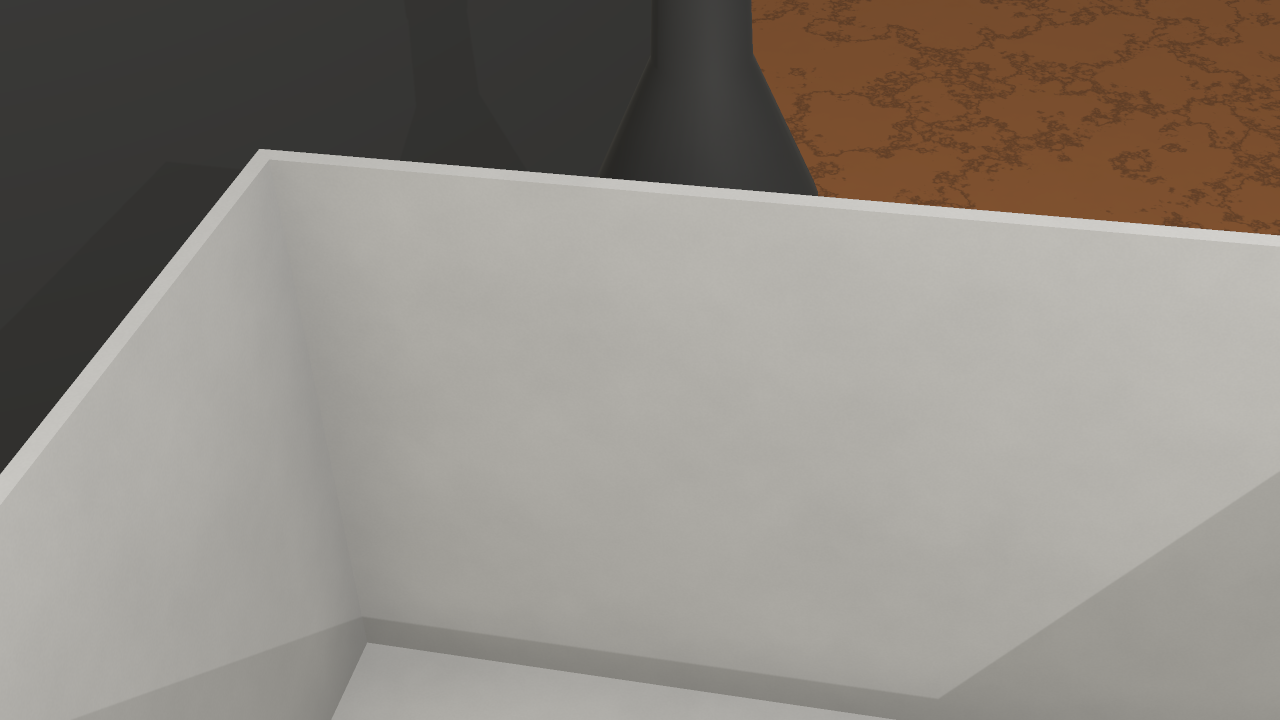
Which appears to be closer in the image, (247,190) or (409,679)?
(247,190)

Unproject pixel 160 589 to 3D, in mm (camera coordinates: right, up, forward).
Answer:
(-135, -65, 444)

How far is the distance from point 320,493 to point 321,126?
378 millimetres

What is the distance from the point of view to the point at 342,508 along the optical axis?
573mm

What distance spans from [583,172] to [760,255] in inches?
21.13

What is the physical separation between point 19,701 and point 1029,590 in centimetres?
31.4

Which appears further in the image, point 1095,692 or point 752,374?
point 1095,692

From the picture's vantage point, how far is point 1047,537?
51.0 centimetres

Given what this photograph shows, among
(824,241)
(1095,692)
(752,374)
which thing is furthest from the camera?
(1095,692)

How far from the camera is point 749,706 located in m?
0.586

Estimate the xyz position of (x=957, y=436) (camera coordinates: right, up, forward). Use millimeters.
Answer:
(99, -24, 493)

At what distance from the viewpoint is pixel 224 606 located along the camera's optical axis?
0.487 m

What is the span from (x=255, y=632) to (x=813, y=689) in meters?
0.202

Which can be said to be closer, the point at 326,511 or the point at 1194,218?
the point at 326,511

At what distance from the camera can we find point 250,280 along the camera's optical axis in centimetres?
48.0

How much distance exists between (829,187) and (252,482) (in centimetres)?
199.3

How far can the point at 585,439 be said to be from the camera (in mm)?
527

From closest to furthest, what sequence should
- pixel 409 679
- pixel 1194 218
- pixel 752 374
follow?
1. pixel 752 374
2. pixel 409 679
3. pixel 1194 218

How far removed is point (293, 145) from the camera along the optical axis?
0.878 metres

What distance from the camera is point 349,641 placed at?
0.597 m

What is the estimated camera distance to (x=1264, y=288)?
1.437 ft

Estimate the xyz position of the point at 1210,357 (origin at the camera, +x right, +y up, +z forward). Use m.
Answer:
(0.164, 0.001, 0.455)

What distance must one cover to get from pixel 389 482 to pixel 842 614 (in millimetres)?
166
